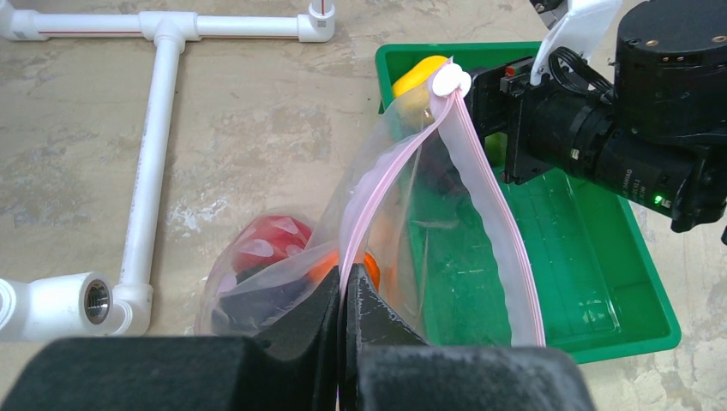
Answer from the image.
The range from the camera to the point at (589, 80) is 254mm.
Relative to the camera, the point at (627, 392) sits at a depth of 380mm.
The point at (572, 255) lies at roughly 425mm from the camera.
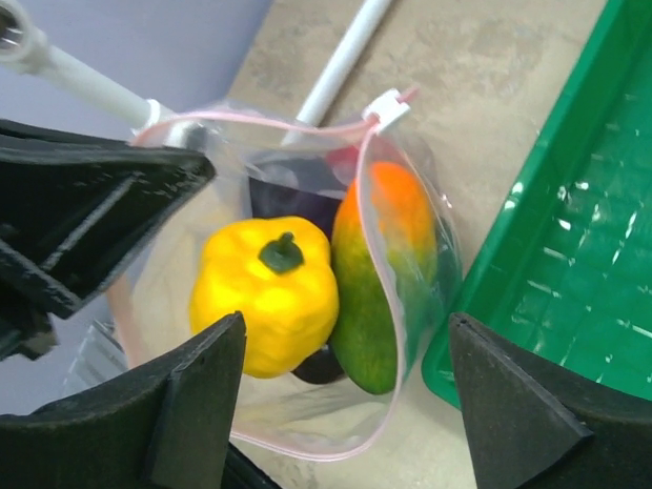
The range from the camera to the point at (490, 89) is 416mm.
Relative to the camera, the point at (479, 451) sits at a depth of 116mm.
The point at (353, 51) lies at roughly 498mm from the camera.
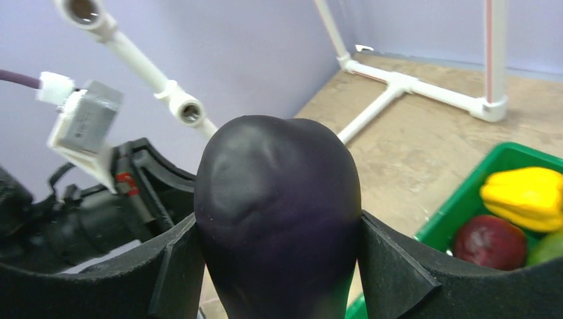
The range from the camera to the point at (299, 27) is 691mm.
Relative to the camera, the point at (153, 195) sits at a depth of 234mm.
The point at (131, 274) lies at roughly 68mm from the camera.
